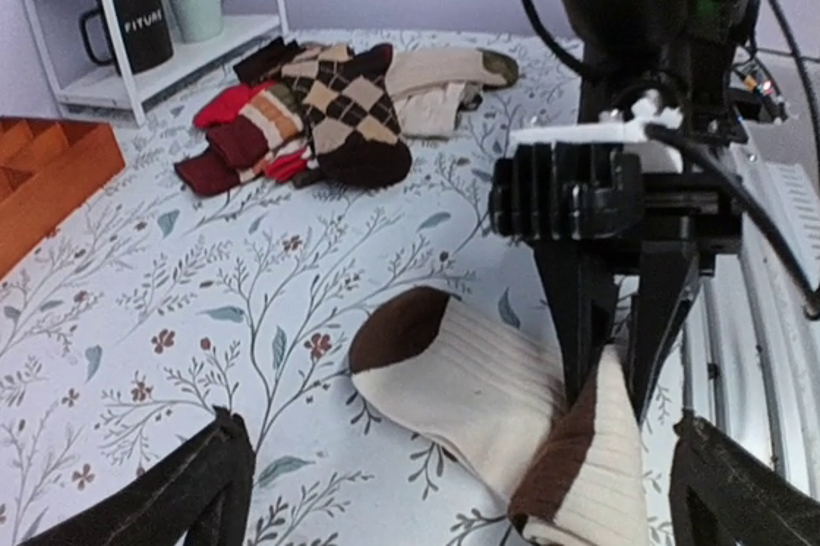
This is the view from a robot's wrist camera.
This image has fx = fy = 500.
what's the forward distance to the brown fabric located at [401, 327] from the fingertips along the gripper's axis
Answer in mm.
123 millimeters
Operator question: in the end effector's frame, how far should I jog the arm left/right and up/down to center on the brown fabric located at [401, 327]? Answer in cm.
left 2.8 centimeters; down 6.9 centimeters
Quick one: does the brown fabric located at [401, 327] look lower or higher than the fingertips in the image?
higher
